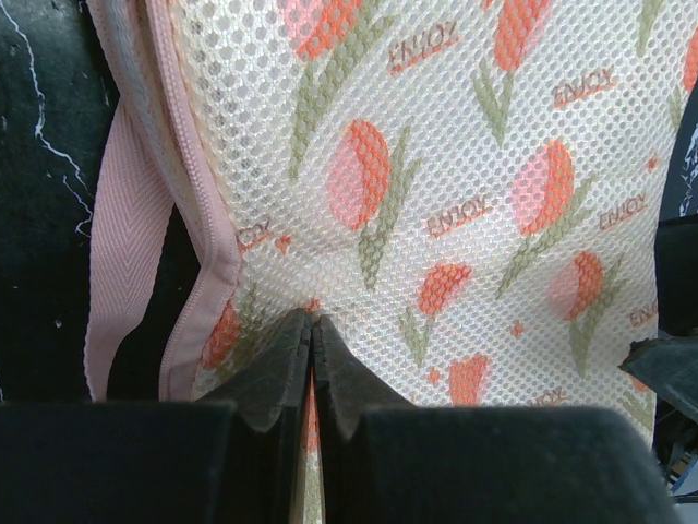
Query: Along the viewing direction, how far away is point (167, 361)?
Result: About 4.9 inches.
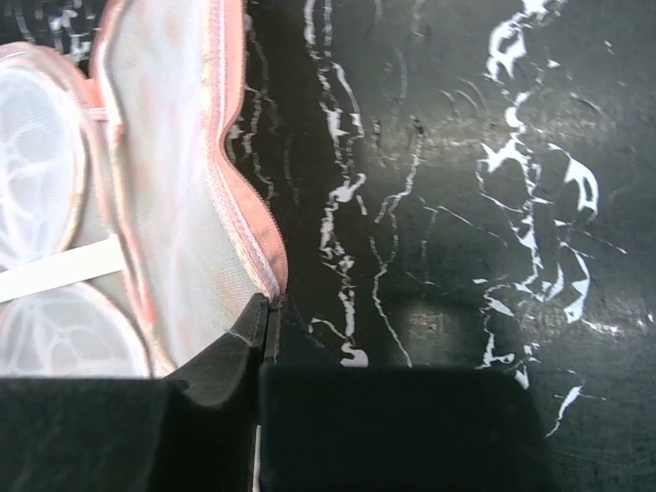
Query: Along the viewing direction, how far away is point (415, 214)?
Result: About 9.6 inches.
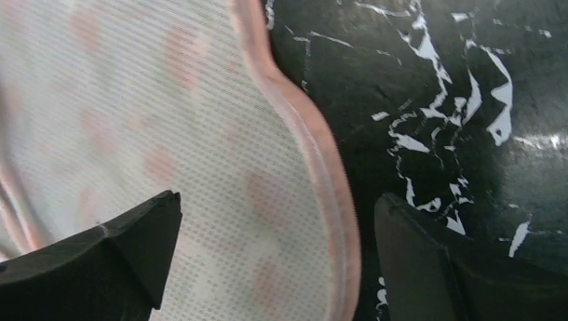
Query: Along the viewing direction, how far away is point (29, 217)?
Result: About 9.3 inches.
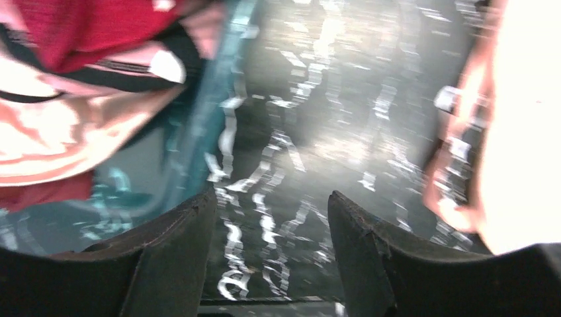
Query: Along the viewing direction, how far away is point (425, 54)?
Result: About 9.1 inches.
